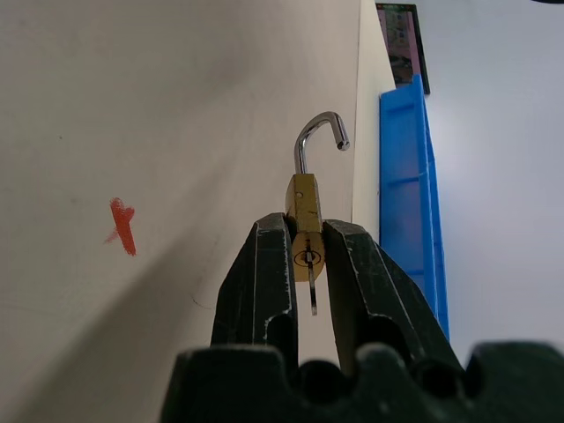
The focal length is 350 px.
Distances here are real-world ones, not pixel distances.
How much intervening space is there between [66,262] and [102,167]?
0.028 meters

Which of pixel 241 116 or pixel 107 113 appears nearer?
pixel 107 113

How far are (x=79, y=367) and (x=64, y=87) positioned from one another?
0.072 metres

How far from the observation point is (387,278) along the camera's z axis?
0.227 ft

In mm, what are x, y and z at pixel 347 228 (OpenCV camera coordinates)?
(18, 4, 90)

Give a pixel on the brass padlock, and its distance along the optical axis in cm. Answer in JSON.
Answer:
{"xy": [304, 216], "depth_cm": 9.8}

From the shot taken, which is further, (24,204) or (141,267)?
(141,267)

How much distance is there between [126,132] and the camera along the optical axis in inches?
4.18

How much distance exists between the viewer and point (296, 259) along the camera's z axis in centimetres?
10.0

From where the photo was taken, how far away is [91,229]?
0.304 ft

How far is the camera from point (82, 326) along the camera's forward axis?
0.285 ft

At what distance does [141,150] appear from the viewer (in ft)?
0.363

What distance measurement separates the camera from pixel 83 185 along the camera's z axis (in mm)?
92

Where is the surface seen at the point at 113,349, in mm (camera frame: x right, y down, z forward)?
(-45, 37, 93)

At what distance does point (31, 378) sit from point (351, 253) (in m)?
0.075

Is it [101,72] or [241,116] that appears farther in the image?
[241,116]

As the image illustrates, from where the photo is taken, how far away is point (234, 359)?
0.058 m

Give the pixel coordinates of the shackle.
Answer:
[300, 153]
